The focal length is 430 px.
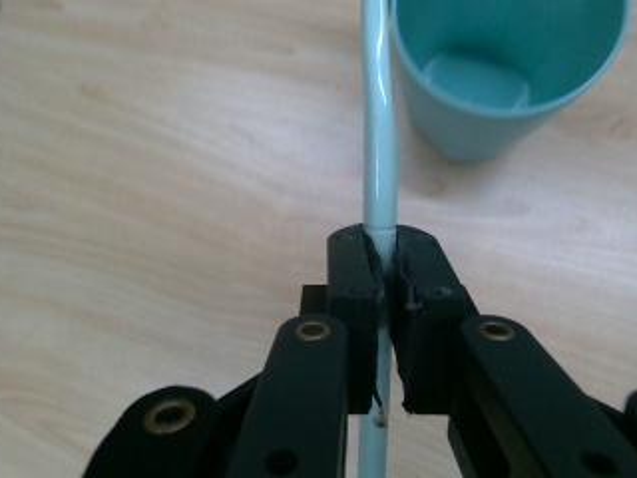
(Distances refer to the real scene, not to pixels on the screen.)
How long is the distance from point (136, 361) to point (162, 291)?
4.8 centimetres

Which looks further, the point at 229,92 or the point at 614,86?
the point at 229,92

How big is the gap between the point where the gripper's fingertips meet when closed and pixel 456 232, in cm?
15.5

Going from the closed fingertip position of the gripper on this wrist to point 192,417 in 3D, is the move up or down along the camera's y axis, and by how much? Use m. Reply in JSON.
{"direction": "down", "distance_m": 0.017}

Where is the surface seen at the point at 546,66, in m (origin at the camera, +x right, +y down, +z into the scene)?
(0.117, -0.089, 0.215)

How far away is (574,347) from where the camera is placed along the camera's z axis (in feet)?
0.769

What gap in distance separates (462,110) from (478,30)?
0.351ft

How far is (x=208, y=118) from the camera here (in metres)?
0.289

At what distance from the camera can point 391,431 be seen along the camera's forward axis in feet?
0.827

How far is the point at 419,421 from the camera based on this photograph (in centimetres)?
24.9

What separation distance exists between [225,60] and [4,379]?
26.3cm

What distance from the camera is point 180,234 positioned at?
287mm

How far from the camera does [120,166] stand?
0.982 ft

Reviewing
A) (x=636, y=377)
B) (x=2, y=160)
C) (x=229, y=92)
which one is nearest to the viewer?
(x=636, y=377)

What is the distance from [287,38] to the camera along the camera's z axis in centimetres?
28.1

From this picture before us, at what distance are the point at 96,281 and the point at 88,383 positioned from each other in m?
0.067

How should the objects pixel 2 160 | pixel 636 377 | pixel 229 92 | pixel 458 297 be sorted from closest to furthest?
pixel 458 297 → pixel 636 377 → pixel 229 92 → pixel 2 160

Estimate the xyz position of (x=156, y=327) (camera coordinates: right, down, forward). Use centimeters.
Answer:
(-10.5, 5.7, 28.6)

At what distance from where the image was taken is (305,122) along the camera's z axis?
27.5 centimetres

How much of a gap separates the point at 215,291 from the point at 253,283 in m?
0.026

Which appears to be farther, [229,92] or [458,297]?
[229,92]

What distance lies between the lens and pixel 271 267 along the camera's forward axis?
0.273 m

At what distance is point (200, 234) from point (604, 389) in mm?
256

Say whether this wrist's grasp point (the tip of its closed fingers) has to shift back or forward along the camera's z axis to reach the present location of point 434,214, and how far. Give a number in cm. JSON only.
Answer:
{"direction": "forward", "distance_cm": 14.3}

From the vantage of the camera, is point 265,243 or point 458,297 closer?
point 458,297

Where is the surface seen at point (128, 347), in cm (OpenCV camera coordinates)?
(-12.4, 7.1, 29.0)

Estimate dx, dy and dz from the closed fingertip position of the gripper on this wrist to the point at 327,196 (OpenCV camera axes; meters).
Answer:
(-0.010, -0.033, 0.157)
